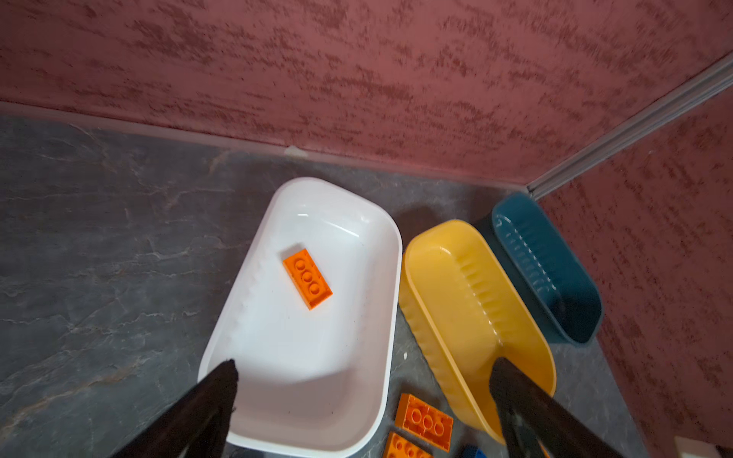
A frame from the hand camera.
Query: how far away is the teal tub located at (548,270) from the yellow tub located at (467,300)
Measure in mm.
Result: 228 millimetres
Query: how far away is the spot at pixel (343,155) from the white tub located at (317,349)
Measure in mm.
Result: 298 millimetres
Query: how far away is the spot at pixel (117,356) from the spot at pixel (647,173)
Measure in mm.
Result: 857 millimetres
